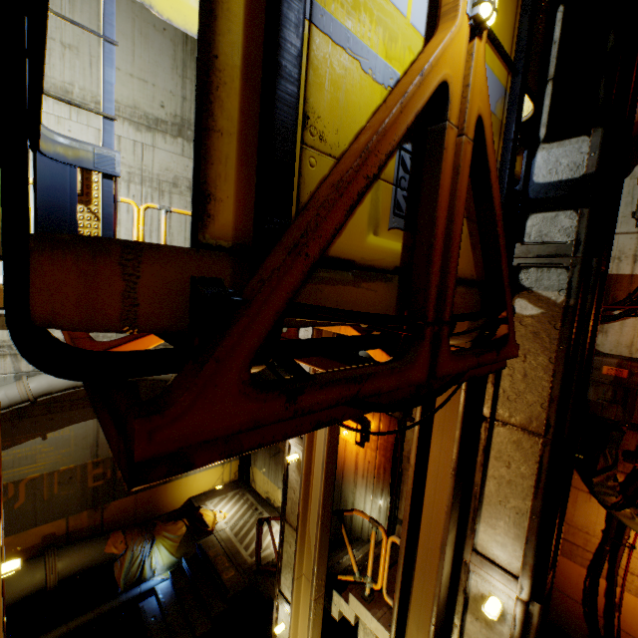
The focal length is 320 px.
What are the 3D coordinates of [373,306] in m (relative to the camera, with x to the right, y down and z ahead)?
(0.24, -0.05, 1.40)

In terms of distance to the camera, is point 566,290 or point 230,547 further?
point 230,547

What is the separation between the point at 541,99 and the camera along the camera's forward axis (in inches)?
107

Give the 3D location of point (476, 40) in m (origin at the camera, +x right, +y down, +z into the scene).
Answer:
(0.68, -1.20, 1.38)

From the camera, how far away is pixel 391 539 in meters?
4.86

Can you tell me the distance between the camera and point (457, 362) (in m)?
1.67

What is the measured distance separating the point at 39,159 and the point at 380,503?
8.12 m

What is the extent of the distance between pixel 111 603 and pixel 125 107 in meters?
12.6

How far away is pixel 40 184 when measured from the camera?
2.61 metres

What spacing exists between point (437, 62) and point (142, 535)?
11640 mm

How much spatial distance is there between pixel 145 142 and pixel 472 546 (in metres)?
10.8

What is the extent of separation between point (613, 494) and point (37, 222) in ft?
23.0

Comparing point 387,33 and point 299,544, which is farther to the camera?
point 299,544

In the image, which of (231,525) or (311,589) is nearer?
(311,589)

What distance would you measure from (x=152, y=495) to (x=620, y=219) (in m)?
12.8

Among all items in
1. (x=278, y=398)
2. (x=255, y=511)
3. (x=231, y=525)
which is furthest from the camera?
(x=255, y=511)

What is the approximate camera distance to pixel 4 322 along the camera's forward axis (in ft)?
23.7

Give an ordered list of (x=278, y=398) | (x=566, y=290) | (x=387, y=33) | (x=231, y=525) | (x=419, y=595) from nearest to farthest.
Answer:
(x=278, y=398) → (x=387, y=33) → (x=566, y=290) → (x=419, y=595) → (x=231, y=525)

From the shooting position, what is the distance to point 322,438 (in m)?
4.76

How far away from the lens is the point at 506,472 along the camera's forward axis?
2967 millimetres

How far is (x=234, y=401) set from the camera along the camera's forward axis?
2.71 feet

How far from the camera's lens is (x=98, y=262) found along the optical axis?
2.47 feet

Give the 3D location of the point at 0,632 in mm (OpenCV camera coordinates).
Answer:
(-2689, 2647, 2693)
